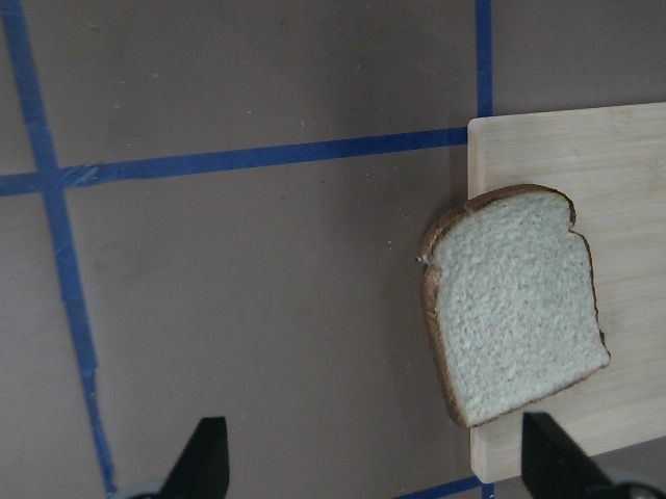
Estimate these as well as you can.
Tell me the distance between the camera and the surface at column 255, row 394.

29 centimetres, roughly.

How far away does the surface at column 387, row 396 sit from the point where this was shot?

31 centimetres, roughly.

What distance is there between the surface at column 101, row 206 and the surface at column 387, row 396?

Around 20 centimetres.

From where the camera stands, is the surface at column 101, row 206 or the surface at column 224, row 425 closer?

The nearer one is the surface at column 224, row 425.

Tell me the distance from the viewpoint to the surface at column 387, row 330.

30 centimetres or so.

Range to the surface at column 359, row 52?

Roughly 26 centimetres.

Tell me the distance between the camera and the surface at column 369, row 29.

About 26 centimetres.

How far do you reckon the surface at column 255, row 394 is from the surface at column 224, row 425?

I'd say 15 centimetres.

